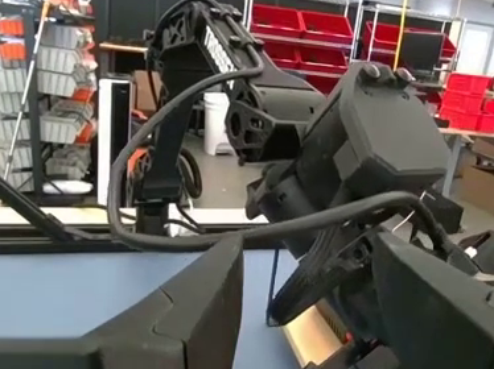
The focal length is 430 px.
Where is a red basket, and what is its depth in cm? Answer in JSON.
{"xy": [278, 21], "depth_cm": 405.5}
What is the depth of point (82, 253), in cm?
68.2
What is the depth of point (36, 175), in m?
2.50
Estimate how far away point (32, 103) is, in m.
2.38
